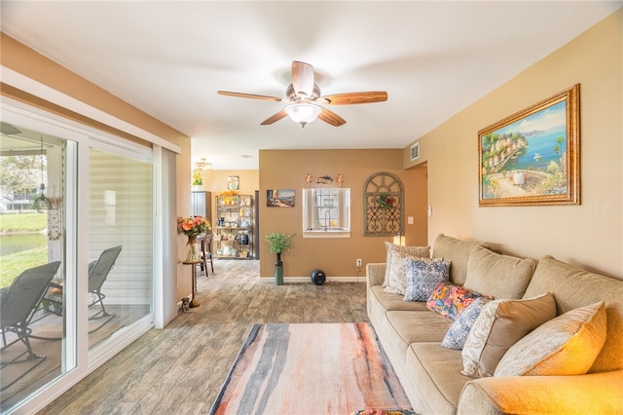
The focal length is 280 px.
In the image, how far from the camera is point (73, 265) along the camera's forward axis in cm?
224

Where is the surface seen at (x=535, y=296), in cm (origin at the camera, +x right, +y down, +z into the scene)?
(128, 51, 160)

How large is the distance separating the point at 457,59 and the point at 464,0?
63cm

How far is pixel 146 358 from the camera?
8.55ft

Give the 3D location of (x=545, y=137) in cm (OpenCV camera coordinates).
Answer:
(164, -49, 197)

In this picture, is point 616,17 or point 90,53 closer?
point 616,17

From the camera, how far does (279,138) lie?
4355mm

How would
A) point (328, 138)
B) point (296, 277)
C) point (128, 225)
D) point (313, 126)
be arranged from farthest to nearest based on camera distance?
point (296, 277) → point (328, 138) → point (313, 126) → point (128, 225)

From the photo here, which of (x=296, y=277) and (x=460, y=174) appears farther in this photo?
(x=296, y=277)

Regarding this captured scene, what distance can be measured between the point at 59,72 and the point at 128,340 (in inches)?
96.7

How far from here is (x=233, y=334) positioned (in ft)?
10.0

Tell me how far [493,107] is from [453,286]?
5.46 ft

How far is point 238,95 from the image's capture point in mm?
2002

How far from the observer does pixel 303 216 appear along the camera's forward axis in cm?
522

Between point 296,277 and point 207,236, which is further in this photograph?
point 207,236

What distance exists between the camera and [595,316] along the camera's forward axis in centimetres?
121

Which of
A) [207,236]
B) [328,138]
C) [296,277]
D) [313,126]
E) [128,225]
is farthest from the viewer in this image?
[207,236]

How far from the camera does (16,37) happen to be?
67.1 inches

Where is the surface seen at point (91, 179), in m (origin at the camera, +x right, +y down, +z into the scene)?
(-1.95, -0.24, 2.48)

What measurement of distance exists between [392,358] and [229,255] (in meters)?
6.22

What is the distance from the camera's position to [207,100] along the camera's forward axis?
8.95 ft

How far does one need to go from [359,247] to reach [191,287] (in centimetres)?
291

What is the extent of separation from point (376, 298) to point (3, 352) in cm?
288
